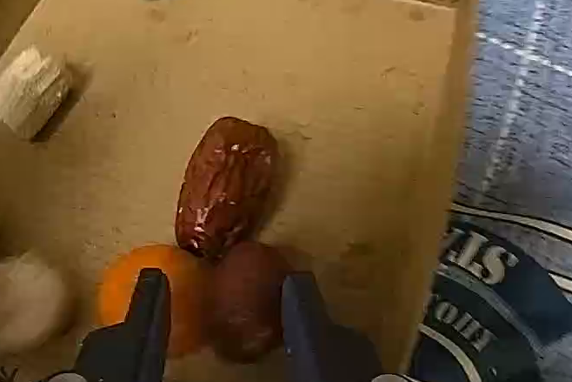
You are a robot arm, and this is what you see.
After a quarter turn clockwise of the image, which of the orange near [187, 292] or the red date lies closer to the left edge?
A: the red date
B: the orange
B
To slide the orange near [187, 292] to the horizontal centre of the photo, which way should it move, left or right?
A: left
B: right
B
